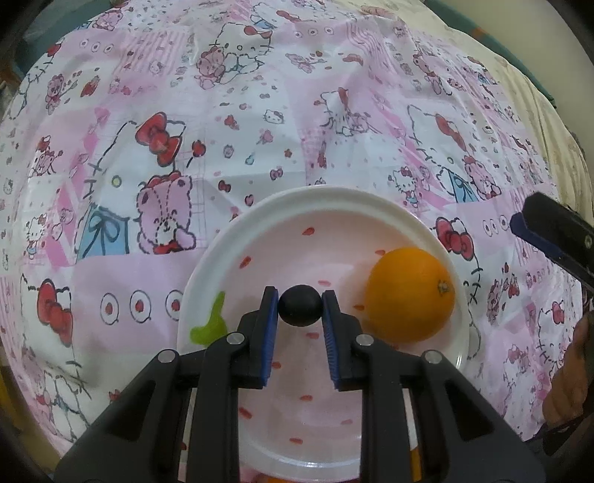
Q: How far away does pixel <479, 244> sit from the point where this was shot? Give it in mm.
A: 170
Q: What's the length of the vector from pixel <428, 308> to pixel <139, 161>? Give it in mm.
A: 217
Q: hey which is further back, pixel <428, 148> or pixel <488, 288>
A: pixel <428, 148>
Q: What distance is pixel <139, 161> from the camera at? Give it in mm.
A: 135
